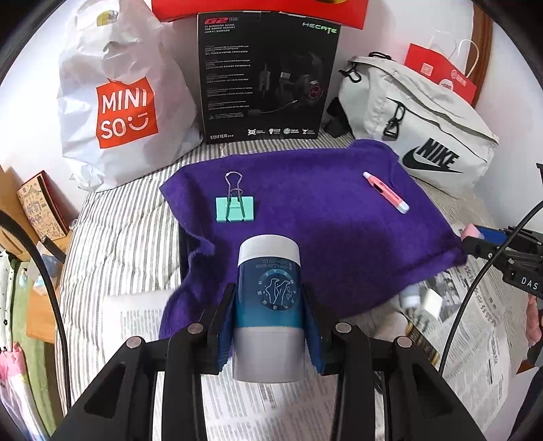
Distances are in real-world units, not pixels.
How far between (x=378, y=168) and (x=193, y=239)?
29.8cm

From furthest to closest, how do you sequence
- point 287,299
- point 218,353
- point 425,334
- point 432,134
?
1. point 432,134
2. point 425,334
3. point 287,299
4. point 218,353

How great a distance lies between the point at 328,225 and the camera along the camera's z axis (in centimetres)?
23.6

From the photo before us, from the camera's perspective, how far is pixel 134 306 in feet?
0.55

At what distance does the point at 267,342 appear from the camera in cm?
8.1

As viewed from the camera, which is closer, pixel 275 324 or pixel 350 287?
pixel 275 324

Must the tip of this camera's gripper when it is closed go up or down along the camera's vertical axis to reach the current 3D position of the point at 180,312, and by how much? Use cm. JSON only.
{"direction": "down", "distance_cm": 2.2}

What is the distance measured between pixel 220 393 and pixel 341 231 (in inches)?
8.25

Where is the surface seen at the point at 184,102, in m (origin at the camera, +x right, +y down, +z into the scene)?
(-0.119, -0.189, 0.236)

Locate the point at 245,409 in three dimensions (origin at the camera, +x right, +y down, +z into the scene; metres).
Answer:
(-0.019, 0.144, 0.127)

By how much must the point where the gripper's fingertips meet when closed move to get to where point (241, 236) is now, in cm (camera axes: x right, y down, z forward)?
(-2.9, -3.3, 8.9)

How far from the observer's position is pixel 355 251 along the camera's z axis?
217 millimetres

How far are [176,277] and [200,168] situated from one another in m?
0.14

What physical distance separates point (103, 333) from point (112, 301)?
38 mm

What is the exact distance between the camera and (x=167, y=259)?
8.10 inches

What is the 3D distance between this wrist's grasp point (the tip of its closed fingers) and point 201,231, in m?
0.10

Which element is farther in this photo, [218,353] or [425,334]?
[425,334]

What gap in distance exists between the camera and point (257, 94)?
0.27 metres

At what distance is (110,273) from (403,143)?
0.47 meters

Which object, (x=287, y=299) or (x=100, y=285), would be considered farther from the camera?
(x=100, y=285)

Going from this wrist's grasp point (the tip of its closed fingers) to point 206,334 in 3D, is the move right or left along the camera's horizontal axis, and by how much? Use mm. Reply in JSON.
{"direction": "left", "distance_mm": 24}

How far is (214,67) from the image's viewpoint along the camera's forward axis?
21.7 cm

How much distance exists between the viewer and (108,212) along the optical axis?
23.7cm

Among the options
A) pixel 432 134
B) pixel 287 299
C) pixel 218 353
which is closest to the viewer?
pixel 218 353

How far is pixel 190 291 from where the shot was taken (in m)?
0.15

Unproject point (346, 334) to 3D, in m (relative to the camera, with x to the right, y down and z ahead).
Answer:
(0.030, 0.038, 0.070)

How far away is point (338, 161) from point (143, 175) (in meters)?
0.30
